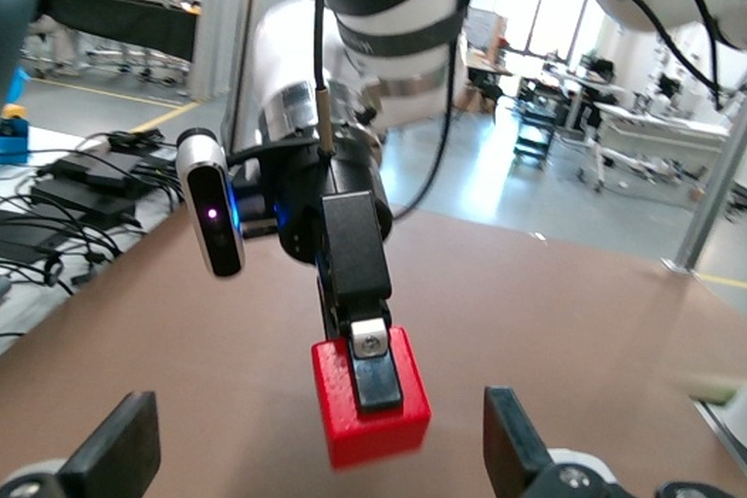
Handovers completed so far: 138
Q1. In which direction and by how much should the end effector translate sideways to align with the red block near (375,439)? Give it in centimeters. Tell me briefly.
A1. Looks like 2.0 cm right.

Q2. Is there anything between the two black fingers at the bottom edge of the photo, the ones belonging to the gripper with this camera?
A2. No, they're open and empty

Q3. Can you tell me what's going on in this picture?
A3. In a lab-like room, a robot arm with a camera attached holds a red block over a brown tabletop, while the open fingers of another gripper show at the bottom edge.

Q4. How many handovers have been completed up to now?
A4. 138 handovers

